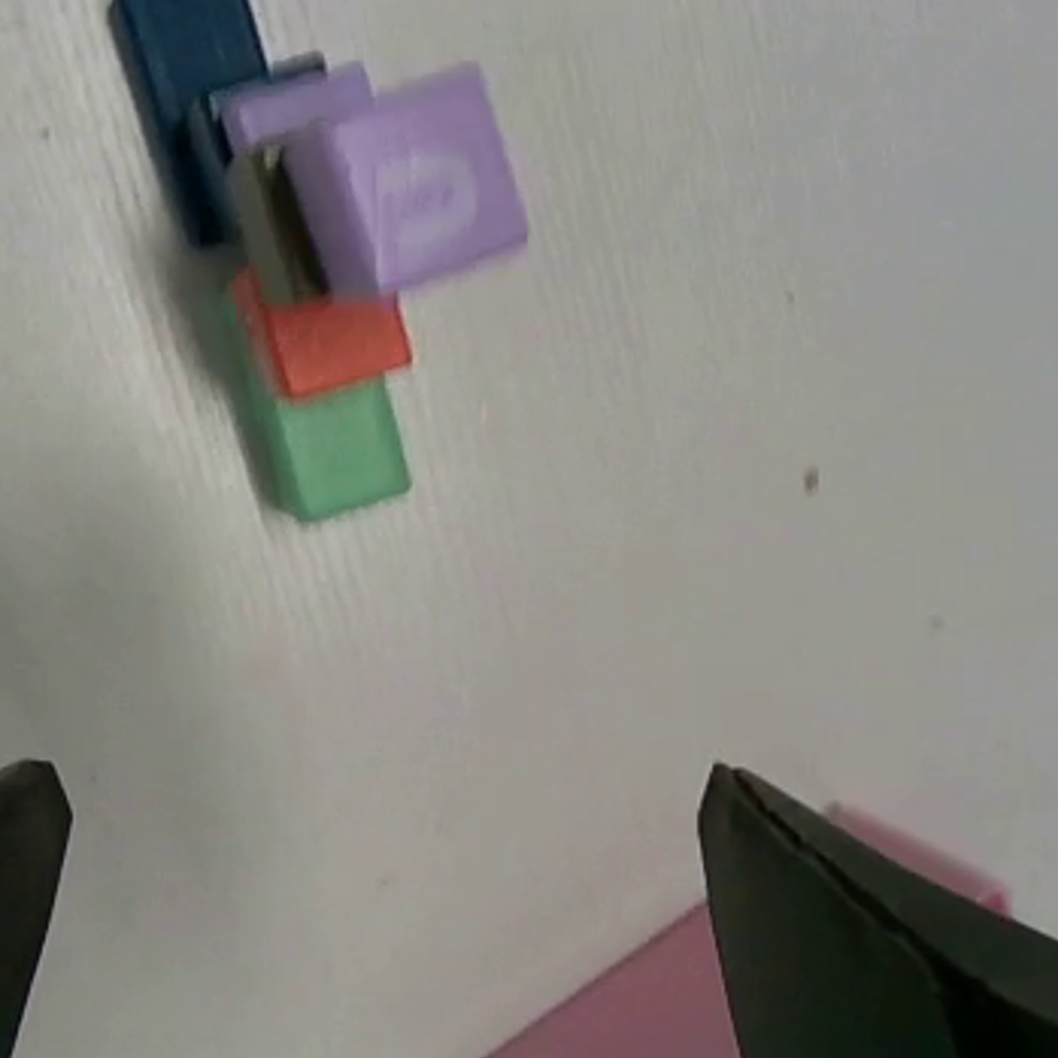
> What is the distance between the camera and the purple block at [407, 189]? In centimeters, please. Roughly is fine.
Roughly 19 cm.
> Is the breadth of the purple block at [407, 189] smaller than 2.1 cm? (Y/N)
N
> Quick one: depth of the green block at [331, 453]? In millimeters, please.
Maybe 290 mm.
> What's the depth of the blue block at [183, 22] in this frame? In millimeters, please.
Close to 272 mm.
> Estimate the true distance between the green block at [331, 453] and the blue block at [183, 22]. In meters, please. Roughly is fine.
It comes to 0.10 m.
